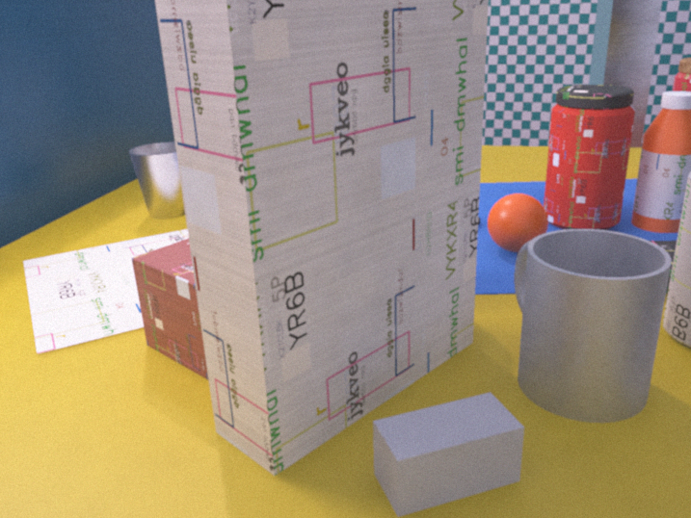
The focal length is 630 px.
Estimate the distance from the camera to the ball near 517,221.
~580 mm
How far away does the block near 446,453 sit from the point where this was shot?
~305 mm
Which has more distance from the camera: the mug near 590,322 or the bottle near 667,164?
the bottle
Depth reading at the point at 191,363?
~436 mm
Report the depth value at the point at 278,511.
~317 mm
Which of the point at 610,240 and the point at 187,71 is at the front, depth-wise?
the point at 187,71
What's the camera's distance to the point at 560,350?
~364 mm
